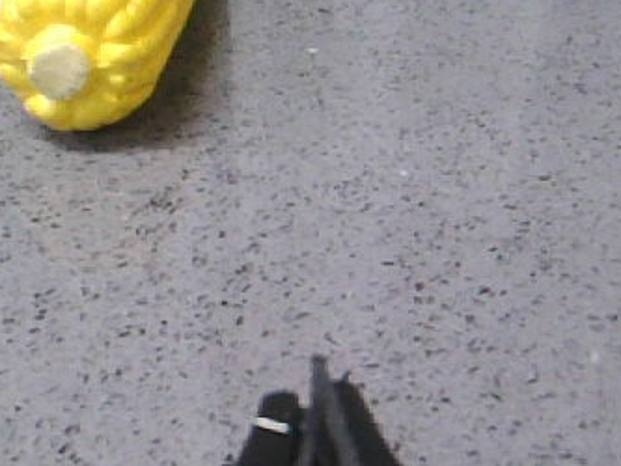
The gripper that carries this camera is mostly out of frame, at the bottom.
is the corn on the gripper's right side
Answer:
no
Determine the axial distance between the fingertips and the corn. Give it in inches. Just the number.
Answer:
5.6
